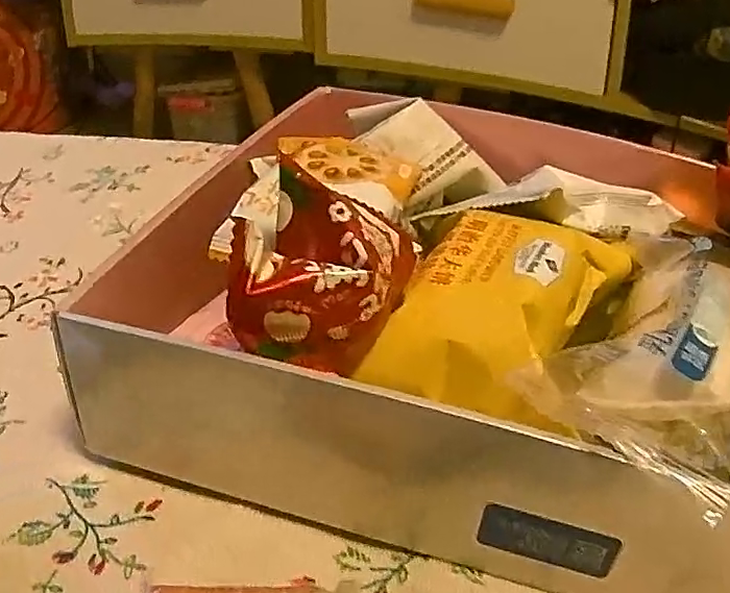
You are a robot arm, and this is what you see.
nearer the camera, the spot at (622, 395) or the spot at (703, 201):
spot at (622, 395)
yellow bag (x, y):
(493, 306)
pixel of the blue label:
(696, 355)
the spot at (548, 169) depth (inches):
9.8
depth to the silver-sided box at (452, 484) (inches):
6.4
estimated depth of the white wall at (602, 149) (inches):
not in frame
